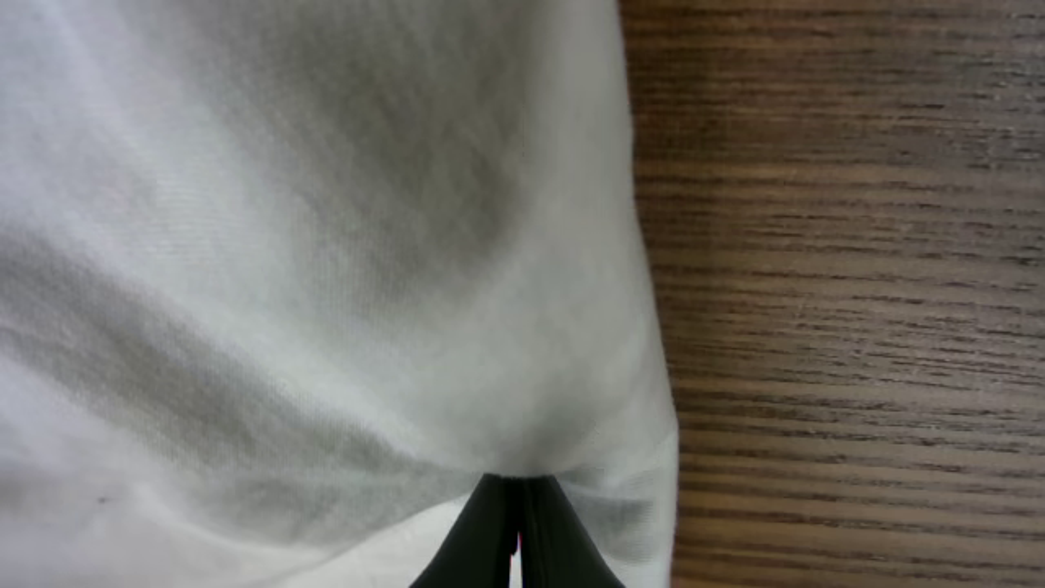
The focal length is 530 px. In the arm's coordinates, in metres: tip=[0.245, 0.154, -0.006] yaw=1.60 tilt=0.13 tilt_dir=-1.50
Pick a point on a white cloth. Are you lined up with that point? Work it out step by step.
White cloth: pixel (329, 319)
Where the gripper would land: (519, 469)
Error right in the picture ≈ -0.031 m
Error up in the picture ≈ 0.031 m
Picture right, in the arm's axes = (cos(yaw), sin(yaw)) = (cos(1.60), sin(1.60)) = (-0.029, 1.000)
Picture up, in the arm's axes = (-sin(yaw), cos(yaw)) = (-1.000, -0.029)
Move = error right × picture right + error up × picture up = -0.031 × (-0.029, 1.000) + 0.031 × (-1.000, -0.029) = (-0.030, -0.032) m
Goal = tip + move = (0.245, 0.154) + (-0.030, -0.032) = (0.215, 0.122) m
Length of the move = √((-0.030)² + (-0.032)²) = 0.044 m
Lined up (within 0.02 m)? 0.044 ≥ 0.02, so no
